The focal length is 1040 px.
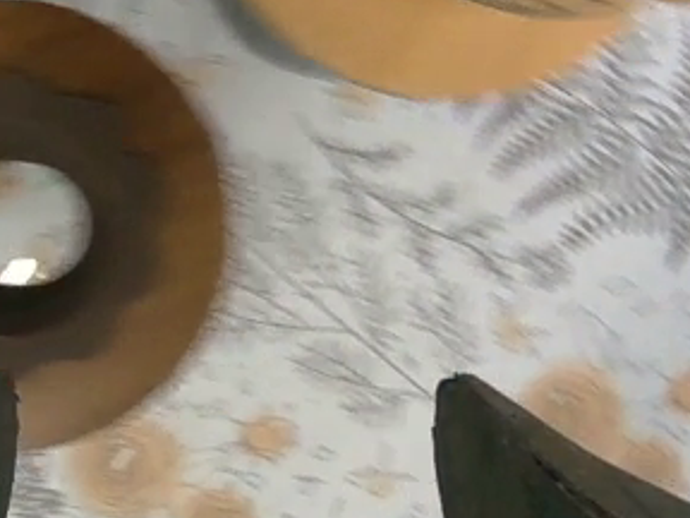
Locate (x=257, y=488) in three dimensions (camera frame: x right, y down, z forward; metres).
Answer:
(-0.034, 0.086, 0.390)

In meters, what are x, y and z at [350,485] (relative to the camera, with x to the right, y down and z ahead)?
(0.001, 0.086, 0.398)

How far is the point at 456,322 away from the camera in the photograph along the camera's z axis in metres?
0.402

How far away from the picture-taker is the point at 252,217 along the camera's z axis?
0.379 meters

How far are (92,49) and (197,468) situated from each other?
0.672ft

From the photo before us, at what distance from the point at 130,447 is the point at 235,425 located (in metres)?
0.040

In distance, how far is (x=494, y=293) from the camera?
15.94 inches

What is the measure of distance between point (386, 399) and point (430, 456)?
0.095 ft

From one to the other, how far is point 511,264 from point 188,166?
0.204m

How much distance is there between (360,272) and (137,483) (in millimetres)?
114

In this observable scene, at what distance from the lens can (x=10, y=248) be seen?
242mm

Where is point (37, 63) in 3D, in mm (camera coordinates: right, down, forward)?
(-67, -42, 218)

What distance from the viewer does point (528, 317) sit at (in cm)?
40.9

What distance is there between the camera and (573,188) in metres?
0.408

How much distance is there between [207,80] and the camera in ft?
1.217

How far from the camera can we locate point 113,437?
1.229 ft

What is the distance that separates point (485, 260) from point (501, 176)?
32mm

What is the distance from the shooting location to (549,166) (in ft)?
1.330
